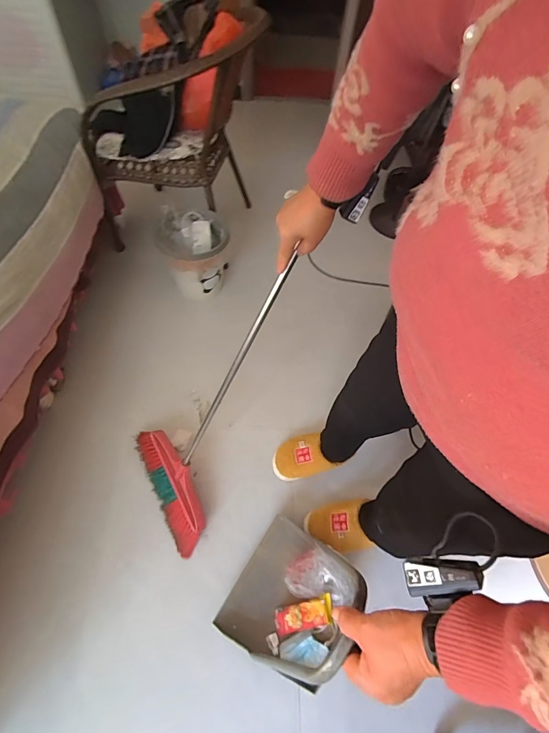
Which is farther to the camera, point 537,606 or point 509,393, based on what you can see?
point 537,606

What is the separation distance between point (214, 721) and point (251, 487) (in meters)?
0.54

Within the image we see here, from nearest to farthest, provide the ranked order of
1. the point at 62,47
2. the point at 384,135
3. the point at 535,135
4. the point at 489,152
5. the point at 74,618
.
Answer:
the point at 535,135 → the point at 489,152 → the point at 384,135 → the point at 74,618 → the point at 62,47

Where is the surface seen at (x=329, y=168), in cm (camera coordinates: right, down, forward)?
(6.8, -24.7, 43.3)

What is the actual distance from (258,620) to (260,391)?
651 millimetres

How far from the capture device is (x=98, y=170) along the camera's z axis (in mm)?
1324

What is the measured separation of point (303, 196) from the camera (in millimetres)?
500

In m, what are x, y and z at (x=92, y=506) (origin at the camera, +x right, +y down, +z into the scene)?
(-0.530, 0.406, 1.010)

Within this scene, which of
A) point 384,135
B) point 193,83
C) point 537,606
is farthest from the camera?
point 193,83

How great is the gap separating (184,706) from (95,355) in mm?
1079

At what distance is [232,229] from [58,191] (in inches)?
36.75

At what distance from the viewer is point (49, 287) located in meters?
0.99

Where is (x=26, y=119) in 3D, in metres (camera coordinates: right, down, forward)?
(-0.829, -0.825, 1.159)

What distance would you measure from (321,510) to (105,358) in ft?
3.14

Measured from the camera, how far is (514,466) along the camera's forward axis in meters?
0.21

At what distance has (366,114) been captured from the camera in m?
0.37

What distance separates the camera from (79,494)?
1.01 meters

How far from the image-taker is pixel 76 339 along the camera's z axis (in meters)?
1.25

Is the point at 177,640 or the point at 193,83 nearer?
the point at 177,640

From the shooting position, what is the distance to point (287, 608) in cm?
84.1

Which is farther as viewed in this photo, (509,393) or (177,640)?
(177,640)

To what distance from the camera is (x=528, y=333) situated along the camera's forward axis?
167mm

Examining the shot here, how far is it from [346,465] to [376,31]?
103.1 centimetres
